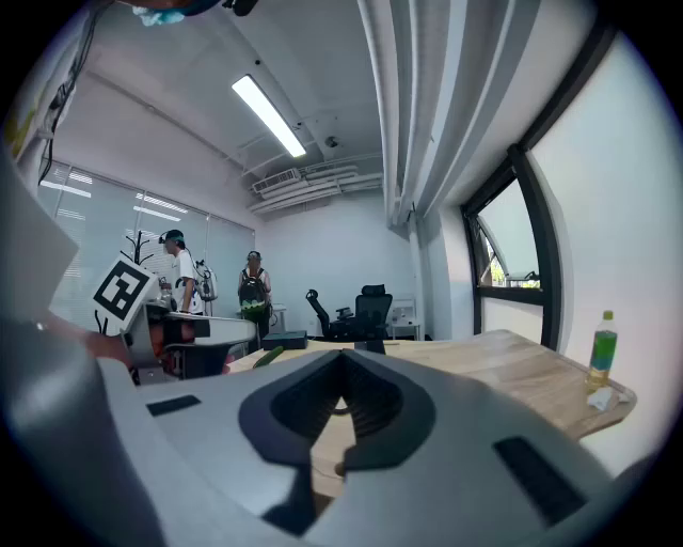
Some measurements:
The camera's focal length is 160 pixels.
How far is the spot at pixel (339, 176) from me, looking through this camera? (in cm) 241.5cm
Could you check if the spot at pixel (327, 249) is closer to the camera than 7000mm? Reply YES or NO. YES
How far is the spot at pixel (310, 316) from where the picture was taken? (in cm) 289.2cm
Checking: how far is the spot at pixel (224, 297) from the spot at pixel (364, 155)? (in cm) 331.5cm
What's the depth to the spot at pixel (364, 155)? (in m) 2.222m
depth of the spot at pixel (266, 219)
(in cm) 334.6cm
